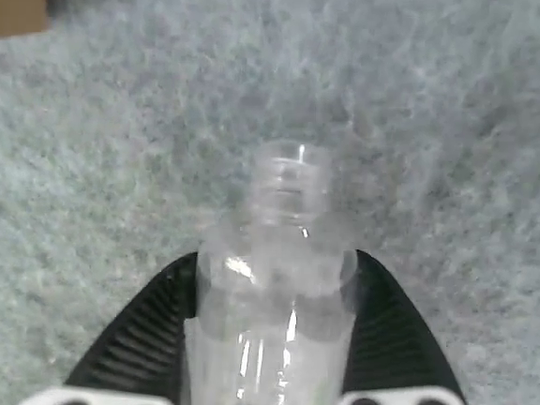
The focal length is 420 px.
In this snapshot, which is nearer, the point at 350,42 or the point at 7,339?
the point at 350,42

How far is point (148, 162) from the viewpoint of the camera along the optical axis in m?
0.13

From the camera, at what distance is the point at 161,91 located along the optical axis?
4.64 inches

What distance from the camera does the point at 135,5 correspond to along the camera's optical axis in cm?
10.9

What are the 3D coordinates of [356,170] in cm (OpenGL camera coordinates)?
(2.5, 0.9, -12.3)

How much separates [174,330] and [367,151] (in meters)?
0.07

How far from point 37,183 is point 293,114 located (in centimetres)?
8.2

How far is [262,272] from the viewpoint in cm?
12.7

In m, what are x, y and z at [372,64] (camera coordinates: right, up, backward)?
(0.027, 0.036, -0.110)

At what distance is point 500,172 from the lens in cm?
11.9

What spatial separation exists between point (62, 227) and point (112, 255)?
0.02 m

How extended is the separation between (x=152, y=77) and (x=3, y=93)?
4.4 centimetres

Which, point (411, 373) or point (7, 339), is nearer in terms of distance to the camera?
point (411, 373)

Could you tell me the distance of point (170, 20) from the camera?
110mm

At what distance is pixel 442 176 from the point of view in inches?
4.78

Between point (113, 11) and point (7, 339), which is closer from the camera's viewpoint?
point (113, 11)

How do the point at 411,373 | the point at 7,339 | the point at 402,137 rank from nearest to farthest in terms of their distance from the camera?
1. the point at 411,373
2. the point at 402,137
3. the point at 7,339

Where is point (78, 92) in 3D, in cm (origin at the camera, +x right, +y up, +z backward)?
(-5.3, 3.1, -12.1)

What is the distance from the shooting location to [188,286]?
0.12 metres

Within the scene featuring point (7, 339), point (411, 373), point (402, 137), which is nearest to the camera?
point (411, 373)

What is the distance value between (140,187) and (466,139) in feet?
0.32

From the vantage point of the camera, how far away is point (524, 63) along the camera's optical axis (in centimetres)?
10.6

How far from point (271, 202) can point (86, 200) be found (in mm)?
59
